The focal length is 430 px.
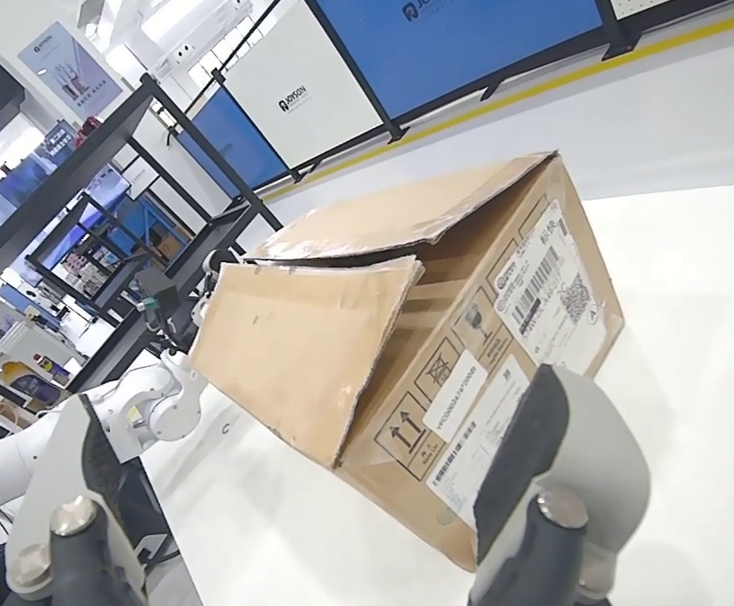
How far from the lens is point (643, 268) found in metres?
0.395

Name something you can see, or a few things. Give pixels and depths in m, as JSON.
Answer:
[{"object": "box", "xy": [482, 299], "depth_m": 0.267}]

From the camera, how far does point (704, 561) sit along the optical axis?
9.11 inches

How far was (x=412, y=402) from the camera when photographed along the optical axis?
24.4cm

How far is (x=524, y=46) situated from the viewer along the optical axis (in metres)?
2.380

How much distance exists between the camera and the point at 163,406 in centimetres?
56.7

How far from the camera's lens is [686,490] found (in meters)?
0.260

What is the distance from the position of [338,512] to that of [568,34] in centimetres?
256.0

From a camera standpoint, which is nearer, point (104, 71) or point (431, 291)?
point (431, 291)

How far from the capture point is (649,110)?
1698mm

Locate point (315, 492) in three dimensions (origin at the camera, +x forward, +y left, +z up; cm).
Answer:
(43.5, 5.5, -20.4)

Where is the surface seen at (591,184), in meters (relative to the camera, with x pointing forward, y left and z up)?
(1.622, -0.792, 0.403)

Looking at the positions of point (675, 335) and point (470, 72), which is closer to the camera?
point (675, 335)

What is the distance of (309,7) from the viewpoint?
2797 mm

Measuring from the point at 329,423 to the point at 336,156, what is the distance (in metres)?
4.030

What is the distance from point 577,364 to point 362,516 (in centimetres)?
22.7

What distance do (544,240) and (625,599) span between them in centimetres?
22.0

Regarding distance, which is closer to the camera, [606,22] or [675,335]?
[675,335]
